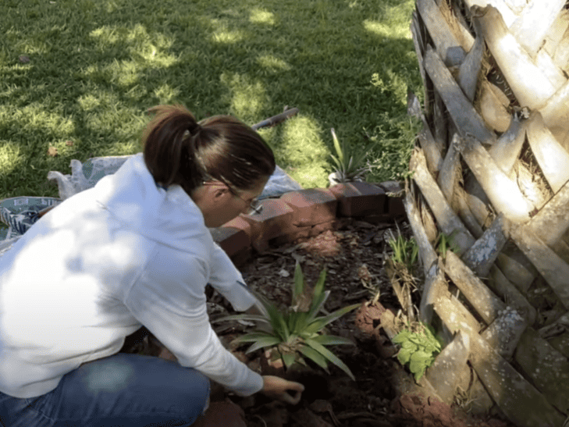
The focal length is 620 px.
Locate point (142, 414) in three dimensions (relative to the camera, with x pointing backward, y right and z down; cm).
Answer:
(-196, -45, 64)

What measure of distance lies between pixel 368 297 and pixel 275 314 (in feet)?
1.82

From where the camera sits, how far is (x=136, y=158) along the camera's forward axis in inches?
71.9

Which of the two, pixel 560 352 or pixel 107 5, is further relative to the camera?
pixel 107 5

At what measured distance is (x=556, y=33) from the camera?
4.78 ft

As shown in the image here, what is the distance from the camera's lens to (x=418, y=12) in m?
1.82

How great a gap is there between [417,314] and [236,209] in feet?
2.47

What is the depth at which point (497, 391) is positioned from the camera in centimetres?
185

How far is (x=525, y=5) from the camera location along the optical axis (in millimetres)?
1476

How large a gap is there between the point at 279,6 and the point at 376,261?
4.25 m

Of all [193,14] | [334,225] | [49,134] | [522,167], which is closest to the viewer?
[522,167]

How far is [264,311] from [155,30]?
4.01 m

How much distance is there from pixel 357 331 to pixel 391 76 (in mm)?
3011

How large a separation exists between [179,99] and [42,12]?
7.26 ft

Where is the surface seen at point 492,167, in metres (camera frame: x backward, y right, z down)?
(-1.58, 0.52, -0.11)

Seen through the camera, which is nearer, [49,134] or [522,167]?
[522,167]

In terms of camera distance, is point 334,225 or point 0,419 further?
point 334,225

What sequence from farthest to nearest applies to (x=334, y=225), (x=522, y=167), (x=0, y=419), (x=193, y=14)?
(x=193, y=14) > (x=334, y=225) > (x=0, y=419) > (x=522, y=167)

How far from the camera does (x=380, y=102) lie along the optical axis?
4677 mm

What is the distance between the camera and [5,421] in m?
1.95

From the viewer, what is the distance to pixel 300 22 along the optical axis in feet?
19.8

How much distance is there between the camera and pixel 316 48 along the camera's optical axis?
5513mm

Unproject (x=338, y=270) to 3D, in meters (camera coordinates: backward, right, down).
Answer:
(-2.81, 0.24, 0.25)
